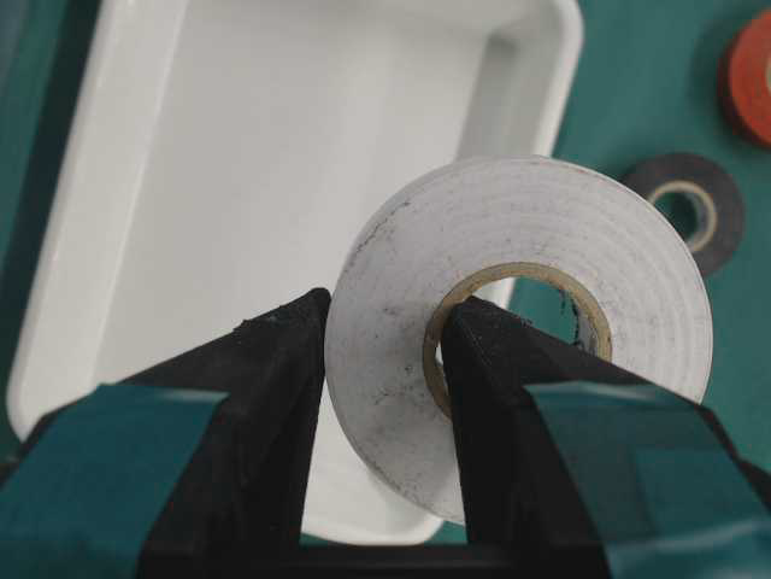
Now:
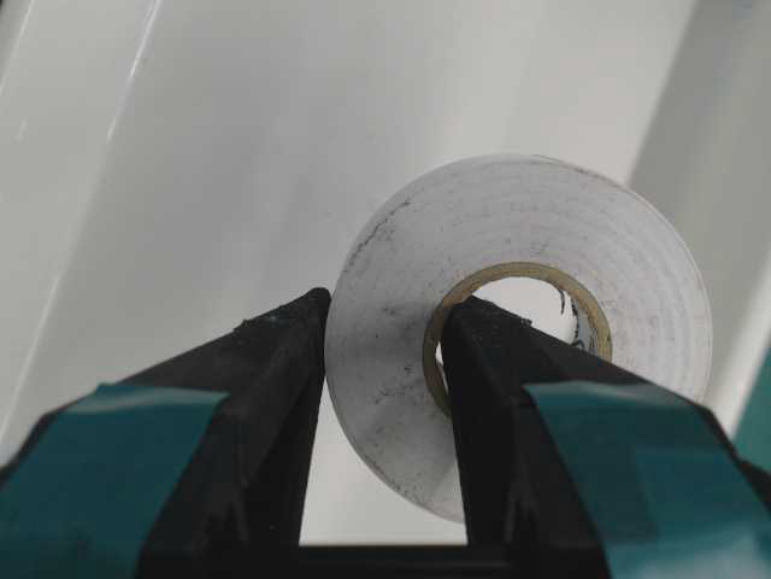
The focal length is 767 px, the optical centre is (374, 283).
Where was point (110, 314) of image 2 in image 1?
[141, 304]
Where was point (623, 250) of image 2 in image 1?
moved
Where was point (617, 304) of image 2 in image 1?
moved
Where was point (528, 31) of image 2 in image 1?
[372, 112]
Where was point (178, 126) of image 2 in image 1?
[170, 189]
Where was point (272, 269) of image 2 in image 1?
[235, 268]
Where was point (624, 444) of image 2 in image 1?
on the gripper
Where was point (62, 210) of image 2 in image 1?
[107, 246]
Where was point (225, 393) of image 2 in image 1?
on the gripper
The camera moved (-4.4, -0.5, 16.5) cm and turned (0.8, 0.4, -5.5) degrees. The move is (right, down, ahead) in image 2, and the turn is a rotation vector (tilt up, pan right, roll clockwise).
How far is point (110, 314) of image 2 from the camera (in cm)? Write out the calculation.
Same point in image 1: (141, 304)
Lens distortion: small
With the camera's turn undone = (141, 304) rotated by (-0.8, -0.4, 5.5) degrees = (134, 292)
Parallax in x = 134 - 110 = 24 px
Pixels from centre = 134 - 374 = -240 px
Depth = (focal length * move right - pixels from centre * move ahead) / parallax = (767 * (-4.4) - (-240) * 16.5) / 24 = (-3374.8 - (-3960)) / 24 = 585.2 / 24 = 24.4 cm
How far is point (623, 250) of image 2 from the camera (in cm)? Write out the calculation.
Same point in image 1: it moved, so can't triangulate
Depth ~ 13.5 cm
